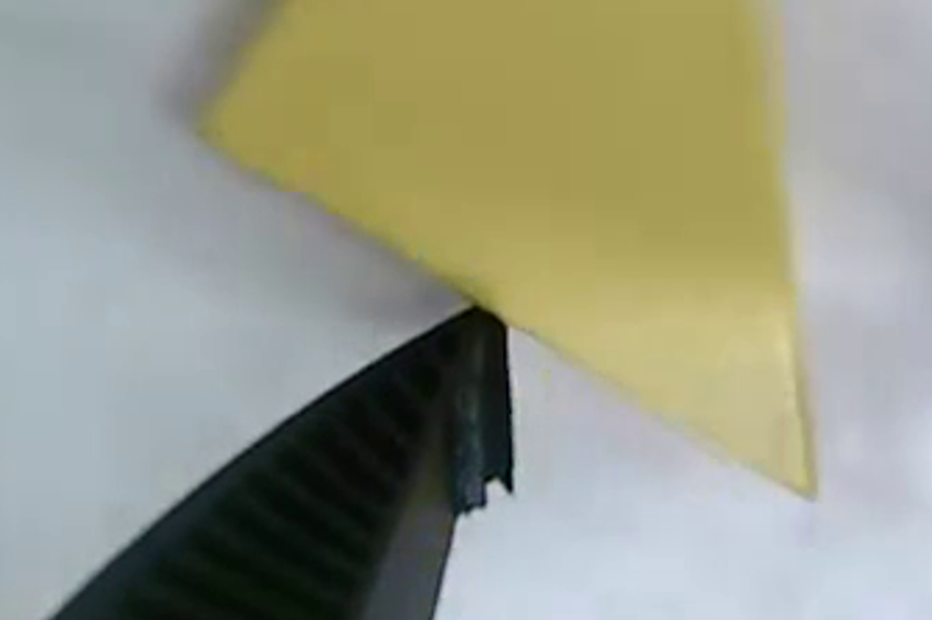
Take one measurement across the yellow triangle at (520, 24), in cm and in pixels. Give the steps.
Real size ≈ 4.5 cm
Opposite edges: (238, 49), (765, 3)
Apparent size = sqrt((765 - 238)^2 + (49 - 3)^2) = 529 px
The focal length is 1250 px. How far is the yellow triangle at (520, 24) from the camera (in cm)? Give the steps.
Distance from the camera = focal length * real size / apparent size = 1250 * 4.5 / 529 = 10.6 cm
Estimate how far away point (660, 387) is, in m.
0.119
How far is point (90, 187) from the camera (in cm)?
11.3
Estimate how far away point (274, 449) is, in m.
0.102
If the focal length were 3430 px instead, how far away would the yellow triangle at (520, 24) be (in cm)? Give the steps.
Distance from the camera = focal length * real size / apparent size = 3430 * 4.5 / 529 = 29.2 cm
